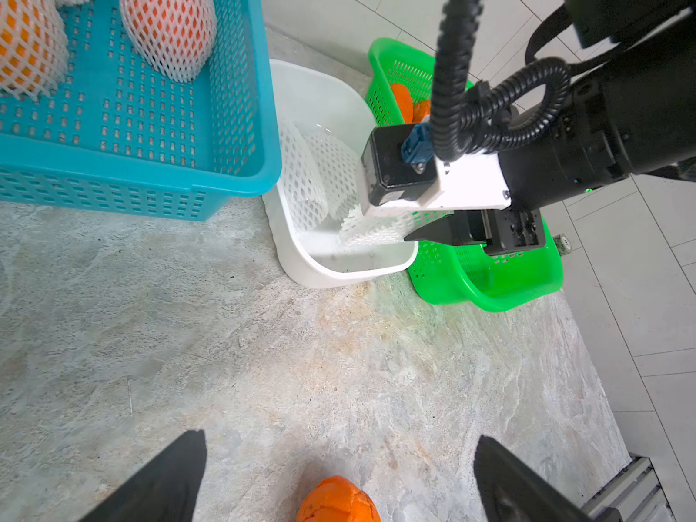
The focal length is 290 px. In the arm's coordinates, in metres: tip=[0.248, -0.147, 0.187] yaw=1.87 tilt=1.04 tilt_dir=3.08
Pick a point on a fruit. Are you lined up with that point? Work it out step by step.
Fruit: pixel (338, 499)
Spot straight below the gripper: (229, 436)
Error right in the picture ≈ 0.073 m
Error up in the picture ≈ -0.038 m
Picture right, in the arm's axes = (cos(yaw), sin(yaw)) = (cos(1.87), sin(1.87)) = (-0.295, 0.956)
Picture up, in the arm's axes = (-sin(yaw), cos(yaw)) = (-0.956, -0.295)
Move = error right × picture right + error up × picture up = 0.073 × (-0.295, 0.956) + (-0.038) × (-0.956, -0.295) = (0.015, 0.081) m
Target = tip + move = (0.248, -0.147) + (0.015, 0.081) = (0.263, -0.066) m
Distance to move = √(0.015² + 0.081²) = 0.082 m
Lined up (within 0.02 m)? 0.082 ≥ 0.02, so no
